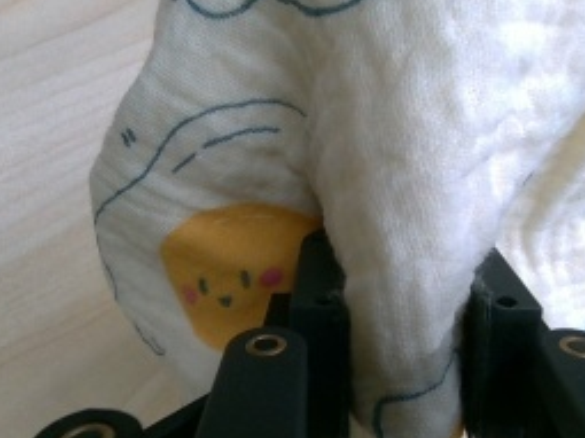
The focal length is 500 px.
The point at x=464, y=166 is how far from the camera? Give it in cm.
7.4 cm.
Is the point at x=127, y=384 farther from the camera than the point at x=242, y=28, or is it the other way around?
The point at x=127, y=384.
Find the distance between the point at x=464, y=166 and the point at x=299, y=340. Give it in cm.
3.6 cm.
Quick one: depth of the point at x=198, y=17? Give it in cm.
8.8 cm.
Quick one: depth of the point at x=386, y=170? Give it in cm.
7.4 cm.
